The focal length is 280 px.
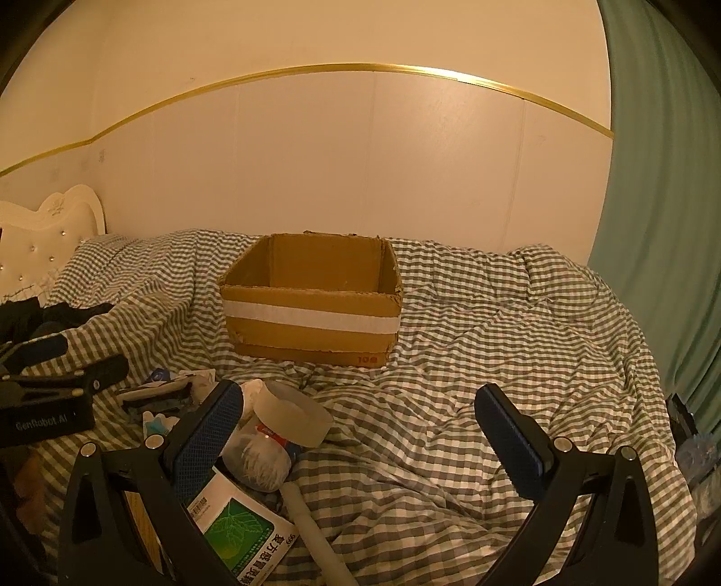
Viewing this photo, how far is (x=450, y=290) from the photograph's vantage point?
54.5 cm

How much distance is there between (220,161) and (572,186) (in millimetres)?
837

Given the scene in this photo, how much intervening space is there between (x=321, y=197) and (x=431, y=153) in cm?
25.4

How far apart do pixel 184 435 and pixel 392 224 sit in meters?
0.583

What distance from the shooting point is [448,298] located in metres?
0.543

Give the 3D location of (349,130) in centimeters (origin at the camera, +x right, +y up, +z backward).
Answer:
(-1.5, 35.3, -49.9)

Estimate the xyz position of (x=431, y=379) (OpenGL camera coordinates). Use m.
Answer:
(0.102, -0.106, -0.363)

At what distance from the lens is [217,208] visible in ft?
1.959

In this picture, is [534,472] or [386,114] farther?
[386,114]

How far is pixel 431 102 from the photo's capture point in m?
0.449

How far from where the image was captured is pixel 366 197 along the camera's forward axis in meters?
0.571

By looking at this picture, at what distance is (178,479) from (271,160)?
618 mm

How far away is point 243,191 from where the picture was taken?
57.6 cm

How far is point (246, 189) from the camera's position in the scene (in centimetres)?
57.4

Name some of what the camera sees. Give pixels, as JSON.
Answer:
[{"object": "white headboard", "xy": [40, 230]}, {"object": "tape roll", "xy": [293, 413]}, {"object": "checked bedspread", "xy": [517, 338]}, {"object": "green-and-white medicine box", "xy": [243, 528]}, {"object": "plastic bag", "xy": [259, 459]}, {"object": "green curtain", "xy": [663, 180]}]

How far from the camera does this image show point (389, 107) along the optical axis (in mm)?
466

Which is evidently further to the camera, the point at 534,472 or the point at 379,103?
the point at 379,103
